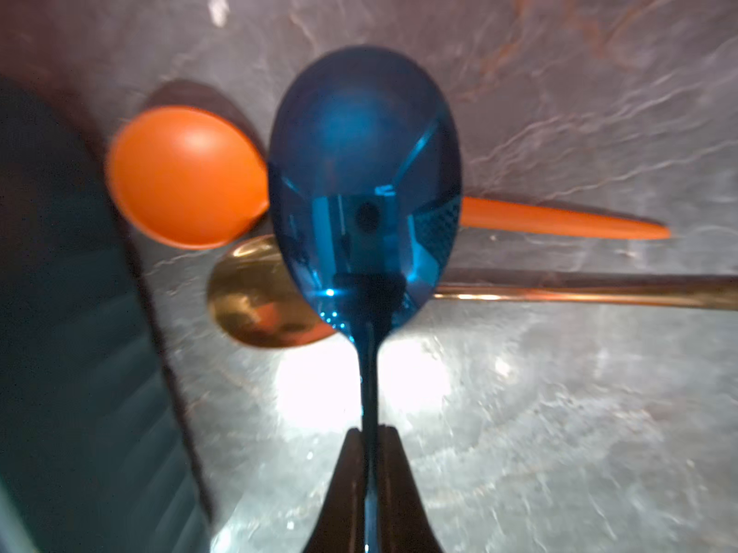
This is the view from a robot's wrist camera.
> How far is the copper spoon at (259, 306) from the orange spoon at (188, 176)? Reply in plain English.
They're about 4.7 cm apart.
> How far off is the spot at pixel (496, 257) from the spot at pixel (86, 54)? Reply in plain English.
That's roughly 15.3 cm.
> Which of the two, the copper spoon at (259, 306) or the spot at pixel (395, 351), is further from the camera? Reply in plain English.
The spot at pixel (395, 351) is deeper.
> Estimate the distance from the camera to the spot at pixel (86, 54). Reply in plain English.
The spot at pixel (86, 54) sits about 10.2 cm away.
> Compute the depth of the spot at pixel (643, 265) in camera coordinates. Reply in plain English.
About 10.7 cm from the camera.
> What depth does the camera see the orange spoon at (188, 176) at? Reply in plain English.
The orange spoon at (188, 176) sits about 10.3 cm away.
> Work out how far the spot at pixel (496, 257) is from the camera's viewpoint. Reply in plain English.
Looks like 11.0 cm.
